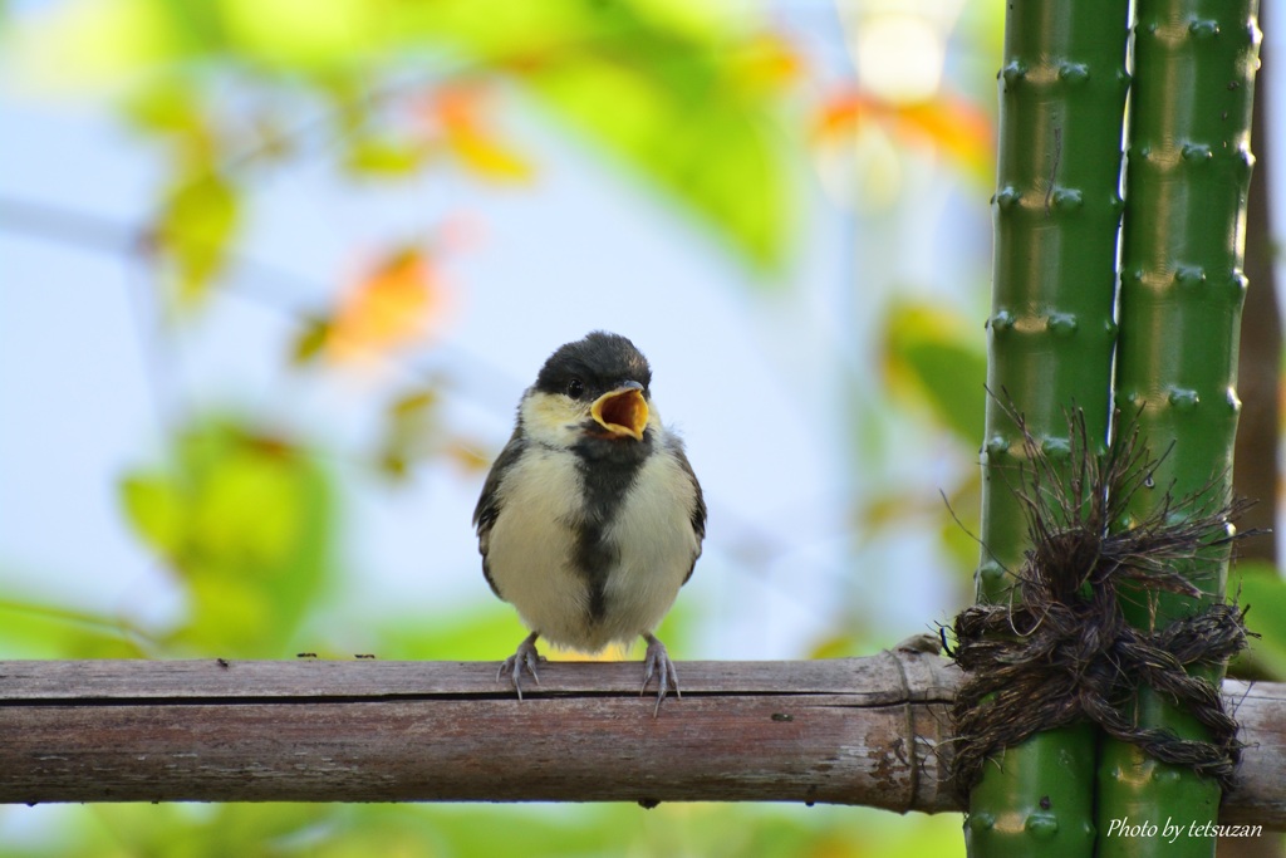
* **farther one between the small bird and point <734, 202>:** Point <734, 202>
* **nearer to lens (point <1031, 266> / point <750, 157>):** Point <1031, 266>
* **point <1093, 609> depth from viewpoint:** 14.4 in
